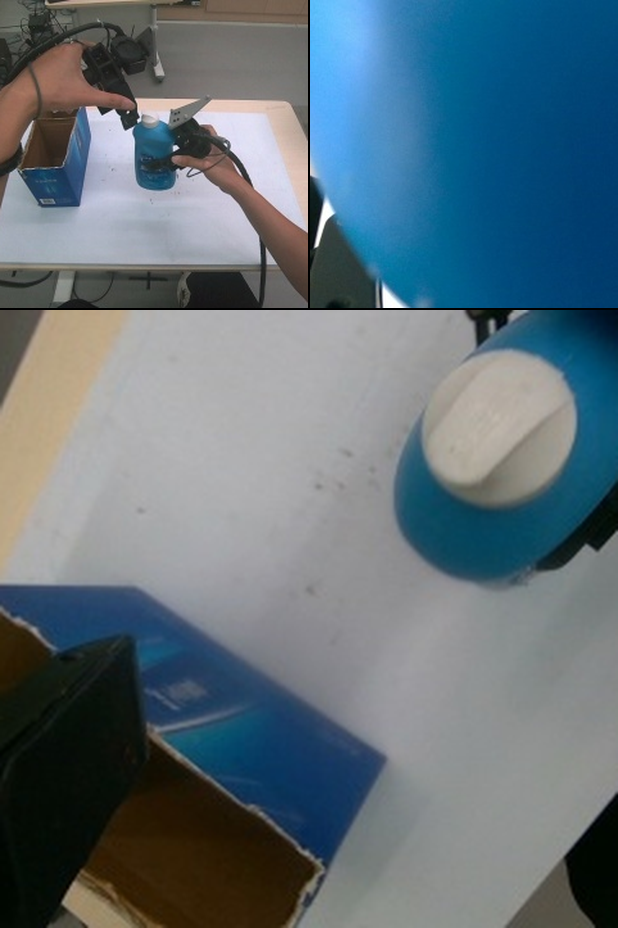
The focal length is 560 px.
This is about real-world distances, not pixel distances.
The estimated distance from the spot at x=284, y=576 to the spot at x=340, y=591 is five centimetres.
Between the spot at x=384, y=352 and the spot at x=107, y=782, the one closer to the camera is the spot at x=107, y=782.
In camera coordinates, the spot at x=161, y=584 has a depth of forty-six centimetres.
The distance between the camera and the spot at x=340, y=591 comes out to forty-two centimetres.
